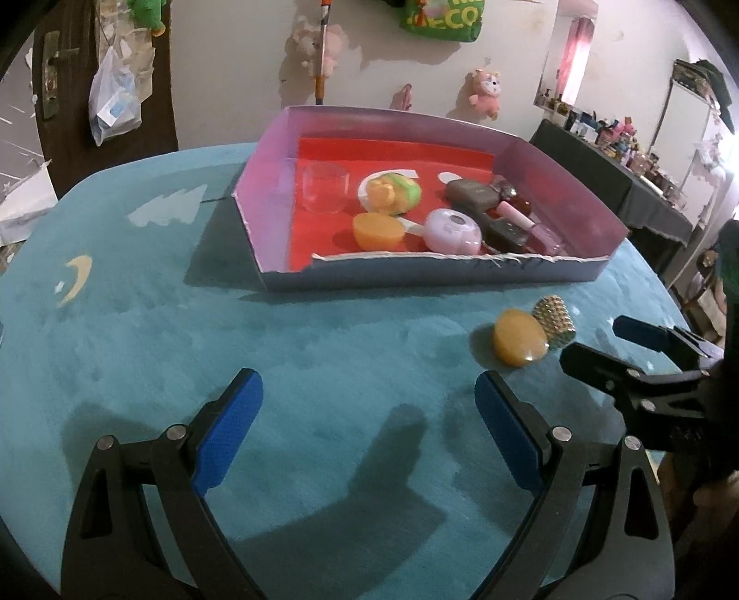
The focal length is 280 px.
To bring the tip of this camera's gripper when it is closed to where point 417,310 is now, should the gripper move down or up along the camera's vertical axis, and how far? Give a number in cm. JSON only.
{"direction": "up", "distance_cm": 2.5}

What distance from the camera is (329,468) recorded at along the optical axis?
0.109 metres

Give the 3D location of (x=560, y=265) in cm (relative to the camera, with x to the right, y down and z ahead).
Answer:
(14.8, -2.2, 18.2)

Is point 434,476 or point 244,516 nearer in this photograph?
point 244,516

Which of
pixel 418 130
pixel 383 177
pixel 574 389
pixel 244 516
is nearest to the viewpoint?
pixel 244 516

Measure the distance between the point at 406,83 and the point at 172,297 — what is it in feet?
4.169

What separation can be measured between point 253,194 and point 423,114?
0.826ft

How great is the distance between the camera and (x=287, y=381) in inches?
5.34

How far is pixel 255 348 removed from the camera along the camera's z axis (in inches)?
5.71

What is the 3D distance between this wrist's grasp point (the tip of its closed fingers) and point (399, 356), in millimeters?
29

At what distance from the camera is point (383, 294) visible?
18.1cm

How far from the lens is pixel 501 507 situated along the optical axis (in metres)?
0.099

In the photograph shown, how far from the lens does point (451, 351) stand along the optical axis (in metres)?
0.158

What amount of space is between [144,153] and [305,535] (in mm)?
1244

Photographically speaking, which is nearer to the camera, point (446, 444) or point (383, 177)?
point (446, 444)

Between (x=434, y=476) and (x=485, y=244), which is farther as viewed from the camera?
(x=485, y=244)

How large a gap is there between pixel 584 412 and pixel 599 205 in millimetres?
208

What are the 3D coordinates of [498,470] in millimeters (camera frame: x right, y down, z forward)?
(66, 88, 112)

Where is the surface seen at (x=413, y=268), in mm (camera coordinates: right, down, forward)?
(26, -15, 159)

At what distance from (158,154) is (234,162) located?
100.3cm

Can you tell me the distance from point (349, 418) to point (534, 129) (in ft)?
5.514

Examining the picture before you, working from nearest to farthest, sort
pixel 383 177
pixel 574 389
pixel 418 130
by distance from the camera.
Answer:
pixel 574 389
pixel 383 177
pixel 418 130

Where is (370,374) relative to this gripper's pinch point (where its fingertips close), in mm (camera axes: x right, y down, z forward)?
(2, 7, 14)

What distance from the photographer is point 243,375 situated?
0.103 metres

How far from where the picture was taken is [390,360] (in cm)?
15.1

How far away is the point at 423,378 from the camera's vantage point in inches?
5.72

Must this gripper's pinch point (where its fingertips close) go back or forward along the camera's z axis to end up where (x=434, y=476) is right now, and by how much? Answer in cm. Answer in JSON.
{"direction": "back", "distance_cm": 2.0}
